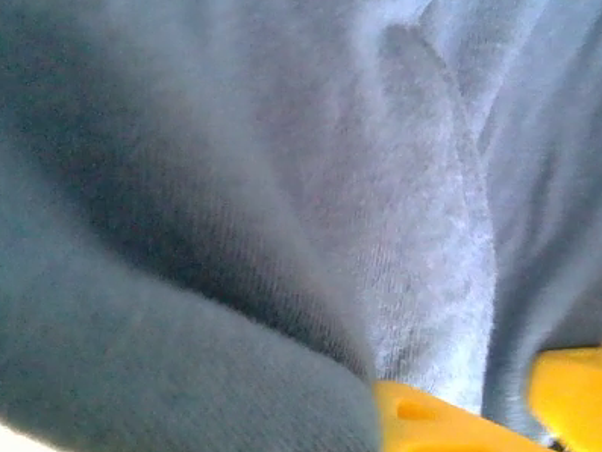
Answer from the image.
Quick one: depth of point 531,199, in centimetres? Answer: 16.2 centimetres
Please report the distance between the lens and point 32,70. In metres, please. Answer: 0.080 metres
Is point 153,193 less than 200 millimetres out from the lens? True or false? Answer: true
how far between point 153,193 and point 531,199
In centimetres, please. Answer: 11.3 centimetres
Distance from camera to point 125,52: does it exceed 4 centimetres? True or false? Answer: true
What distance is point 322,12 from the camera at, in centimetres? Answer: 10.4 centimetres
